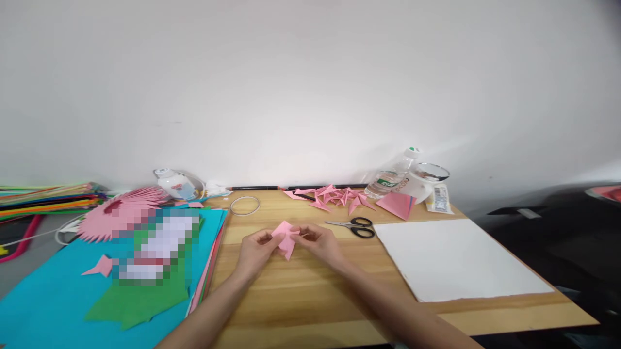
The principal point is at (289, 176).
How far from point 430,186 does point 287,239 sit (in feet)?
1.328

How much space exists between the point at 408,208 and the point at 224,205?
51.1 centimetres

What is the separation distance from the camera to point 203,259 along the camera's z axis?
0.314 meters

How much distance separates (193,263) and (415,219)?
1.777 feet

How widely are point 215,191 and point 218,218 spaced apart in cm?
12.1

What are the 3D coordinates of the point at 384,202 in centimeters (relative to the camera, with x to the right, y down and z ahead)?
(28.2, 10.4, 46.0)

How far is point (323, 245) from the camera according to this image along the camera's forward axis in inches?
11.03

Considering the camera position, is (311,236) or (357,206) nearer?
(311,236)

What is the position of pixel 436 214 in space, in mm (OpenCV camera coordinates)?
(411, 144, 432)

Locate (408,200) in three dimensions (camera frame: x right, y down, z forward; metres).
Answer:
(0.313, 0.086, 0.411)

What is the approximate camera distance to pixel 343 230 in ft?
1.248

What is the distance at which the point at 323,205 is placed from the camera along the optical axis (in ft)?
1.459

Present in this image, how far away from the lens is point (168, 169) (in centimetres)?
36.6

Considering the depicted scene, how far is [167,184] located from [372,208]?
1.805ft

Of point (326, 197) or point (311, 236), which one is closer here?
point (311, 236)

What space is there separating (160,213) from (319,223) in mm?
443

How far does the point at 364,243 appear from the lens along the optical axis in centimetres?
35.9

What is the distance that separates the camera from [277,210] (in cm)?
42.9

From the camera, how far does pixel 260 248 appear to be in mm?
274

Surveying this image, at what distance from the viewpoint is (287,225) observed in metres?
0.327
